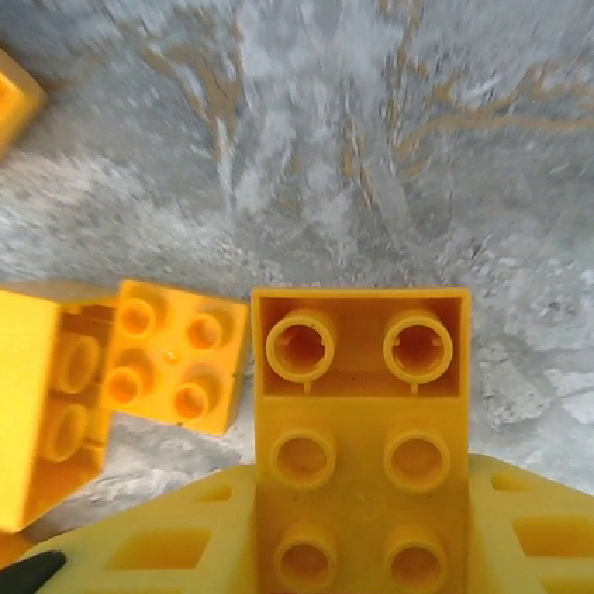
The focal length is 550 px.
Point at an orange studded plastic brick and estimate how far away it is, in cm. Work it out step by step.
Position in the image: (178, 352)
Opposite edges: (111, 344), (242, 370)
Size in pixels = sqrt((242 - 111)^2 + (370 - 344)^2) = 134 px
Physical size ≈ 3.1 cm
Distance = focal length * physical size / size in pixels = 550 * 3.1 / 134 = 12.7 cm
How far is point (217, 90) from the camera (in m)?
0.135
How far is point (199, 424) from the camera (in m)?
0.128
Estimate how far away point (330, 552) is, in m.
0.077
